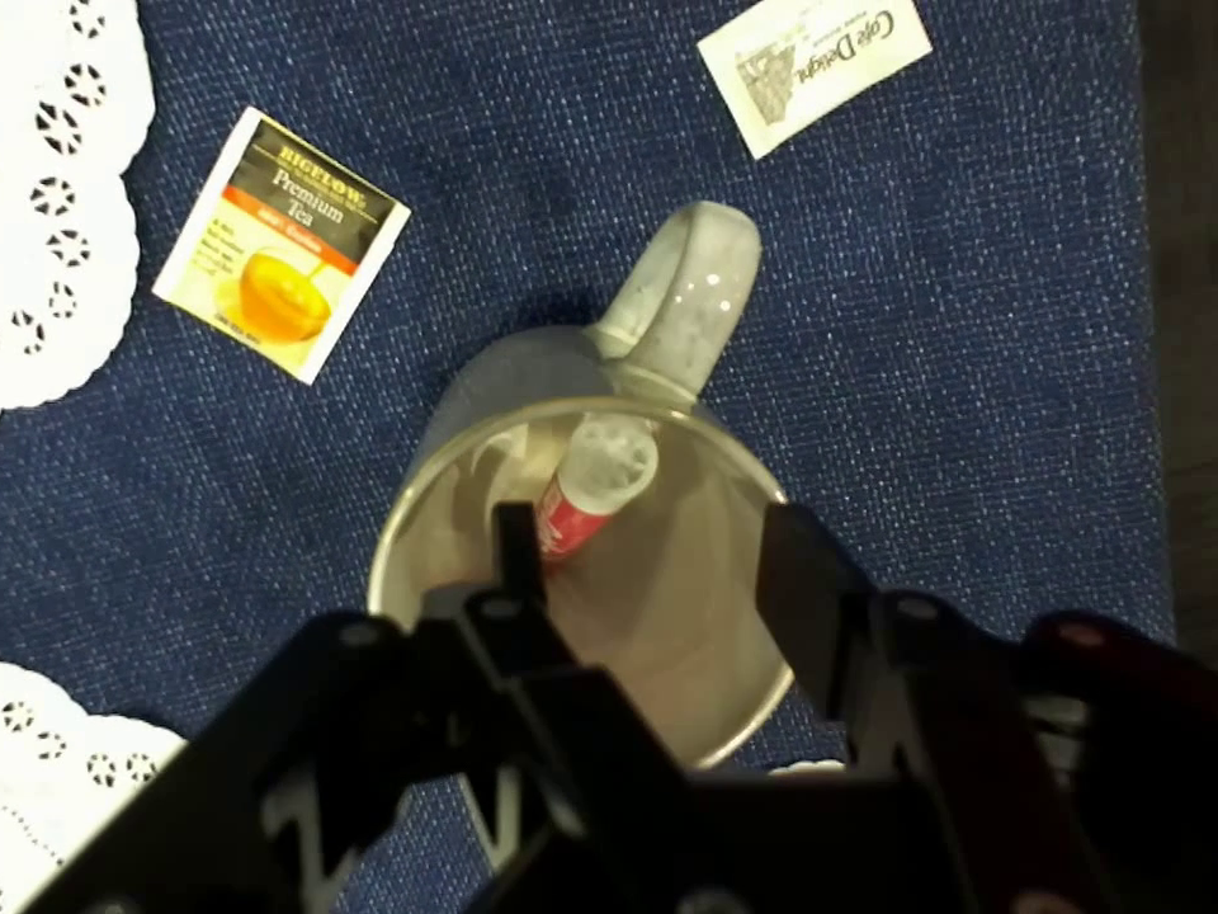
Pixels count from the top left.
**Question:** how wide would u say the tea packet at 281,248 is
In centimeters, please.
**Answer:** 5.7

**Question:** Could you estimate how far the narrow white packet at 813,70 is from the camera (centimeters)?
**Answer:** 26.9

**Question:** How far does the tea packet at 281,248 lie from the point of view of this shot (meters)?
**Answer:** 0.284

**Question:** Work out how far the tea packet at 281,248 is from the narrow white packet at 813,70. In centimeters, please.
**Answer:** 16.5

